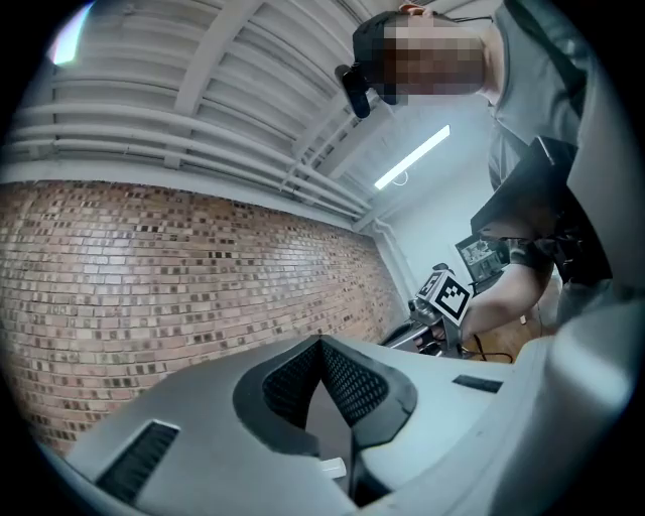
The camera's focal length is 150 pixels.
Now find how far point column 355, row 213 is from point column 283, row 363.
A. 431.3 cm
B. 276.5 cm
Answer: B
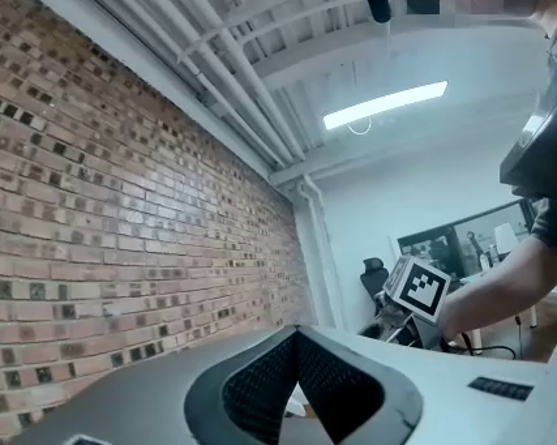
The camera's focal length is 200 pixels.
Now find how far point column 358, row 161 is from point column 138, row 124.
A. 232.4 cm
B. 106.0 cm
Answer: A
